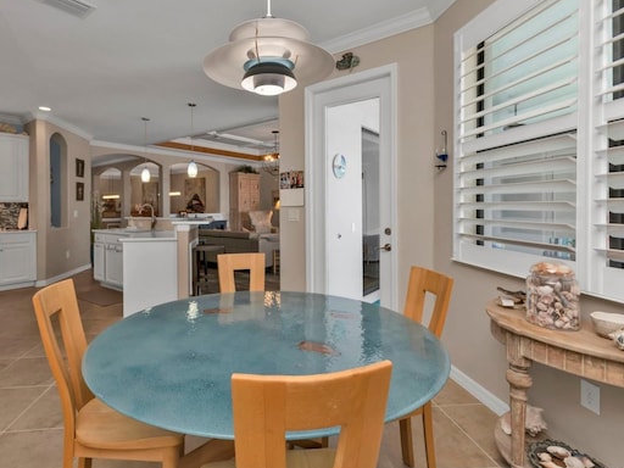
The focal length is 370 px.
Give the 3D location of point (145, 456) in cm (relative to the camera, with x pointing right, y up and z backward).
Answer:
(-52, -70, -113)

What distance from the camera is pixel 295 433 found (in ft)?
2.35

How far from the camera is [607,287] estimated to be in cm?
161

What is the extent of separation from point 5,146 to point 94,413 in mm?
5907

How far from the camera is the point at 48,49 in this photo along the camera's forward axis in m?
3.19

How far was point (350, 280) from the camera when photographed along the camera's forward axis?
3822mm

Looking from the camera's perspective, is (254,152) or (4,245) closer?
(4,245)

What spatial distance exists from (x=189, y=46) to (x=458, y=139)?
96.3 inches

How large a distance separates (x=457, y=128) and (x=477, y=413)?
70.0 inches

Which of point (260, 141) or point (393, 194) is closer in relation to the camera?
point (393, 194)

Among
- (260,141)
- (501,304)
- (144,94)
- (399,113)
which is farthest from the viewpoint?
(260,141)

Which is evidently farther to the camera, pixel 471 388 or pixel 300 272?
pixel 300 272

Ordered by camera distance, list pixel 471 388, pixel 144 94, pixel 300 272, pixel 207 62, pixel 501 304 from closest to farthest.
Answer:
1. pixel 207 62
2. pixel 501 304
3. pixel 471 388
4. pixel 300 272
5. pixel 144 94

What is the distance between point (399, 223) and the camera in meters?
3.01

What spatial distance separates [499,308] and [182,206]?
1162 cm

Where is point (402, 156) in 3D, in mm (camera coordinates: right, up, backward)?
(707, 612, -2974)

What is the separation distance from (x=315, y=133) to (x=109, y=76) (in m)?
2.45

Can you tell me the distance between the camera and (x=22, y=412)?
6.83 feet

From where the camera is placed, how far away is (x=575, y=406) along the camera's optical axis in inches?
70.8

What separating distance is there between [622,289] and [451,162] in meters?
1.31

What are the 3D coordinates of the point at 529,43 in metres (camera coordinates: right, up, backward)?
(1.17, 1.03, -2.08)

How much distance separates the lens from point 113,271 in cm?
534

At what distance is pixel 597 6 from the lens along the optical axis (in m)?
1.62
